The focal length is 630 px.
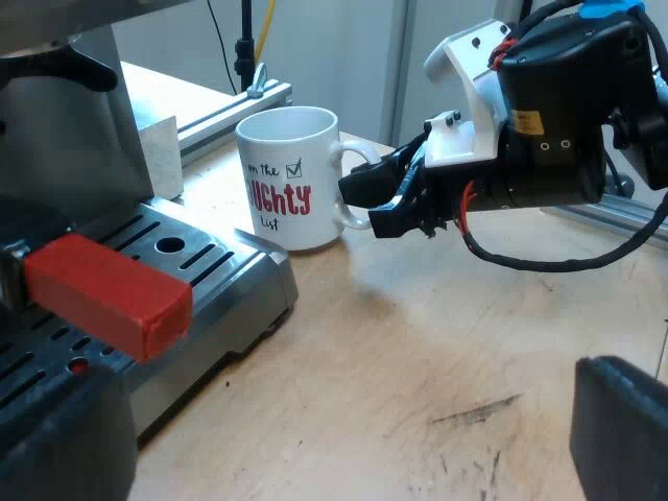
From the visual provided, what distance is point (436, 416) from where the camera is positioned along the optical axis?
1.308 feet

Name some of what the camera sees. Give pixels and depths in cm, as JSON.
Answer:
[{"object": "white ceramic mug", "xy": [287, 183], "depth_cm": 47.4}, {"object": "pale scuffed wooden table", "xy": [418, 397], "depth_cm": 41.1}]

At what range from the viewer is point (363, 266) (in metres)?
0.523

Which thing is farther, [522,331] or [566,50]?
[522,331]

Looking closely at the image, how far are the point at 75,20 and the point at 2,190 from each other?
0.163 metres

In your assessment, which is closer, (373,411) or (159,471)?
(159,471)

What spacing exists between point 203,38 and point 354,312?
52.27 inches

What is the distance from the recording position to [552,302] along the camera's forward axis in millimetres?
503

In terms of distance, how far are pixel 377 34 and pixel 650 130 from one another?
1156 millimetres

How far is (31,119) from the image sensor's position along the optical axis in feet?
1.203

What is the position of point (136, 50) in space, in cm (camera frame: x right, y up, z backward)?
(-55.2, 57.8, -170.7)

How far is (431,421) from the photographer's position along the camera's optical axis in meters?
0.396

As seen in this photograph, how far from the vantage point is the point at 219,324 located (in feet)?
1.265

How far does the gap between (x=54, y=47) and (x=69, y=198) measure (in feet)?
0.452

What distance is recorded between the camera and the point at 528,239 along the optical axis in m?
0.576

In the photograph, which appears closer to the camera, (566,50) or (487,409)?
(566,50)

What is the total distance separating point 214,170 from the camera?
63.9cm

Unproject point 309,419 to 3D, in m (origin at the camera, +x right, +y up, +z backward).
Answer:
(-0.020, -0.094, -0.390)
